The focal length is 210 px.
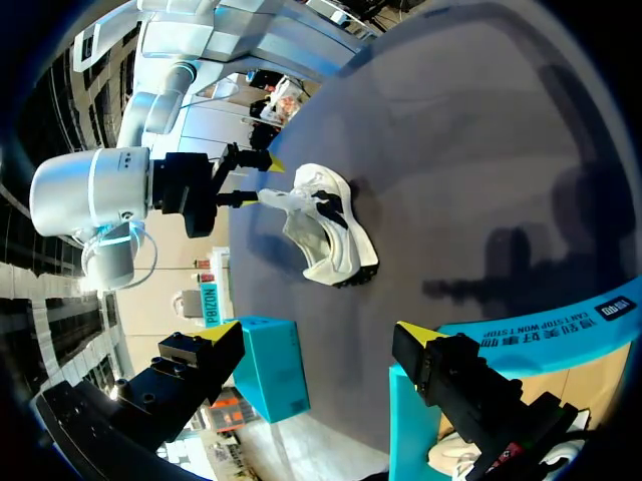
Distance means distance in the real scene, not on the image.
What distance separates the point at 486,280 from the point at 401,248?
0.15 meters

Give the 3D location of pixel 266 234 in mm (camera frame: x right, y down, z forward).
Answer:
(-186, -37, 731)

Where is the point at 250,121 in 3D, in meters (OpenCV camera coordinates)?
(-0.972, -1.749, 2.513)

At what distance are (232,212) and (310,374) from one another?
953 millimetres

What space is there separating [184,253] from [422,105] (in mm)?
2403

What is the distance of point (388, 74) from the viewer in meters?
0.32

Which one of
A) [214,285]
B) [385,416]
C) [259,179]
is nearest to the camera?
[385,416]

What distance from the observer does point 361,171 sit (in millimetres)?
392

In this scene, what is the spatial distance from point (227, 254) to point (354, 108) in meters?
1.76

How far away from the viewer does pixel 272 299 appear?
2.260 feet

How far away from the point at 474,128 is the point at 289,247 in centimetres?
53.1

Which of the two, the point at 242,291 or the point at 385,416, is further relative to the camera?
the point at 242,291

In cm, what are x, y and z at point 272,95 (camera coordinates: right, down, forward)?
(-59.0, -189.0, 213.8)

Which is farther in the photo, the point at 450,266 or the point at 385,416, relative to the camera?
the point at 385,416

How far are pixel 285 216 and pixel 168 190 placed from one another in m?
0.43

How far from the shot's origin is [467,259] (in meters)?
0.24

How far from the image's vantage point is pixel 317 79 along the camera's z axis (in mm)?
757

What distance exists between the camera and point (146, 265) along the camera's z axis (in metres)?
1.71

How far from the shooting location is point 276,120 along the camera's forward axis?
2280 millimetres

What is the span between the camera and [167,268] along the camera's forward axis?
186.0cm

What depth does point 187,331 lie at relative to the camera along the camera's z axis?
2.00 meters

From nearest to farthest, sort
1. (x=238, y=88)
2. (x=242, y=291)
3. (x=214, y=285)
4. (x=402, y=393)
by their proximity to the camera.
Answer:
(x=402, y=393) < (x=242, y=291) < (x=214, y=285) < (x=238, y=88)

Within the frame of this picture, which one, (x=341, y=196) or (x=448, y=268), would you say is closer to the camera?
(x=448, y=268)
